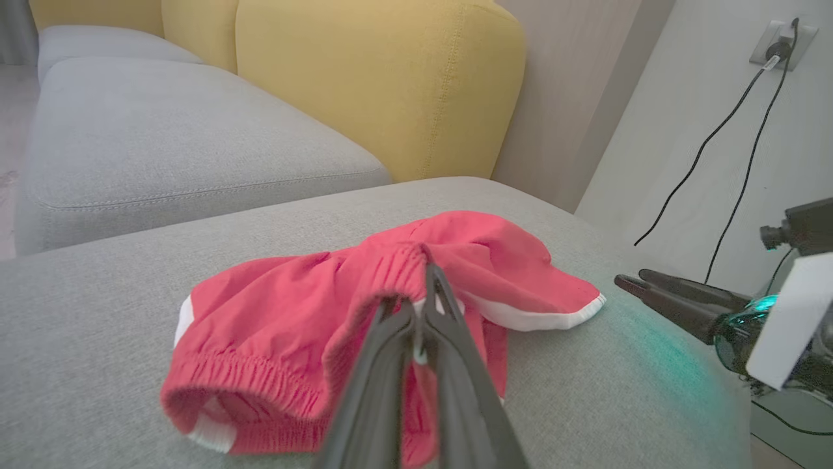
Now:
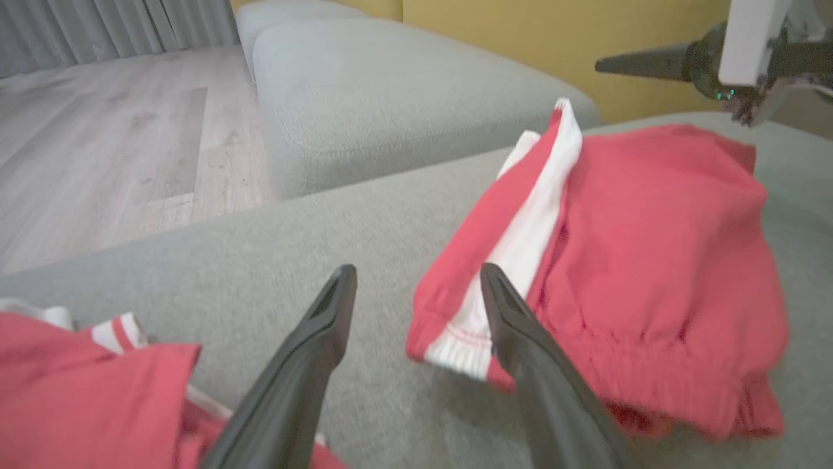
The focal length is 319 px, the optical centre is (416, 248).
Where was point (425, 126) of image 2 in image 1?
[197, 182]
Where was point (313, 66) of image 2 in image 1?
[91, 110]
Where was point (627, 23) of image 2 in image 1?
[402, 104]
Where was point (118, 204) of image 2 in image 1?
out of view
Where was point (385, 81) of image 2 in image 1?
[165, 135]
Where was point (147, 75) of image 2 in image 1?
out of view
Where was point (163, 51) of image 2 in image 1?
out of view
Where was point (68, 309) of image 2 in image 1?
out of view
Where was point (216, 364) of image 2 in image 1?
out of view
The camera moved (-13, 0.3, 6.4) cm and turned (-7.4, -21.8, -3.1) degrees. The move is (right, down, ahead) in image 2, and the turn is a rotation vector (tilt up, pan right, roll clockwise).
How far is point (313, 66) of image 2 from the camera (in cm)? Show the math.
Match in image 1: (91, 110)
Lens distortion: too large to triangulate
Depth ≈ 60.3 cm
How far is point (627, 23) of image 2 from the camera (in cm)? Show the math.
Match in image 1: (402, 104)
Lens distortion: too large to triangulate
Depth ≈ 53.6 cm
